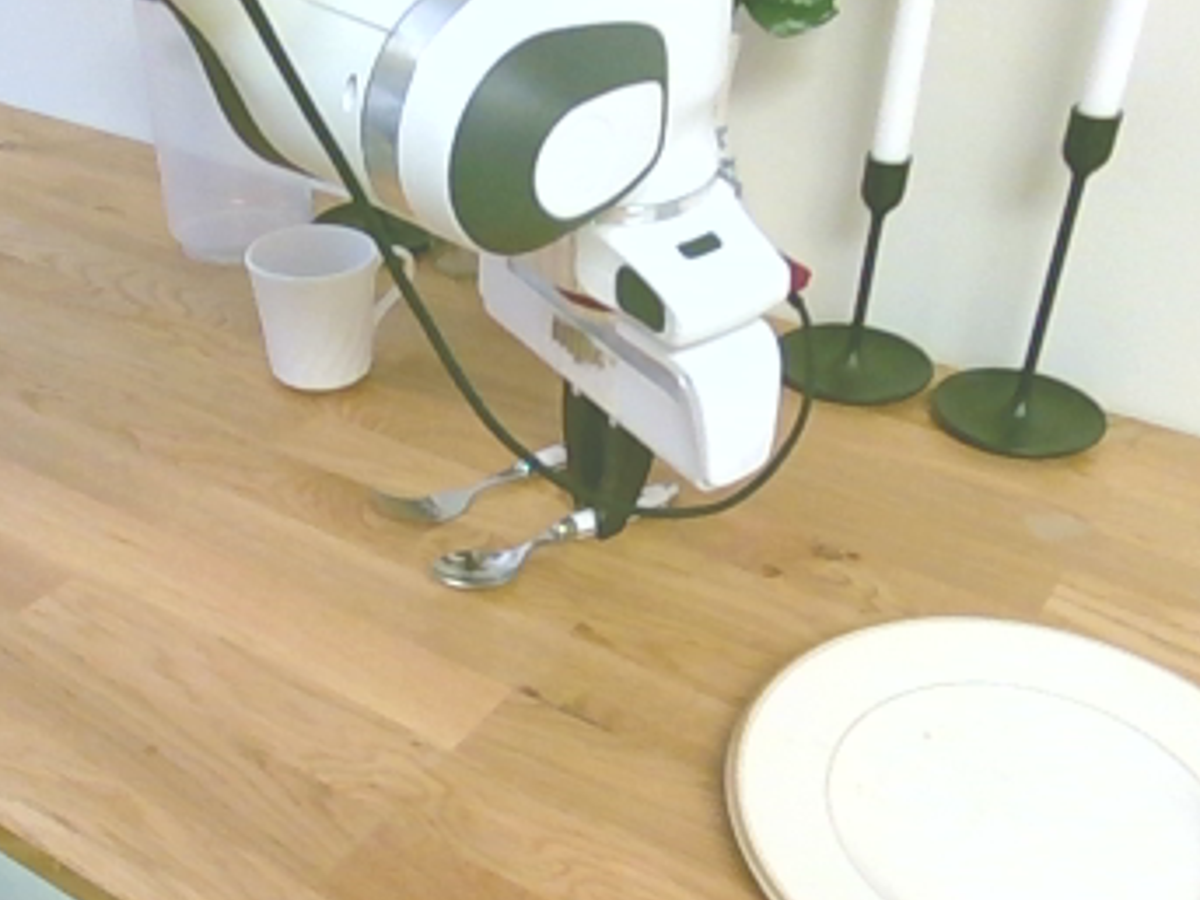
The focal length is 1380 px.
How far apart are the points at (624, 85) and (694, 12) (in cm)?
6.1
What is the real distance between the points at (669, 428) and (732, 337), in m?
0.06
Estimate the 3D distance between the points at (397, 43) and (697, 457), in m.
0.23
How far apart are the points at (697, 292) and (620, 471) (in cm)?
14.6
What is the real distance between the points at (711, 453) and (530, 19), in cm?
20.7
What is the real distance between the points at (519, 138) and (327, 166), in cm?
9.6
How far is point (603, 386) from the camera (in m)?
0.67
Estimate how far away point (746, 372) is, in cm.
60.0
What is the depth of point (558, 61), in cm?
48.1
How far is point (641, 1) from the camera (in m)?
0.51
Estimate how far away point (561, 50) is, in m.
0.48
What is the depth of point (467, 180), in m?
0.49
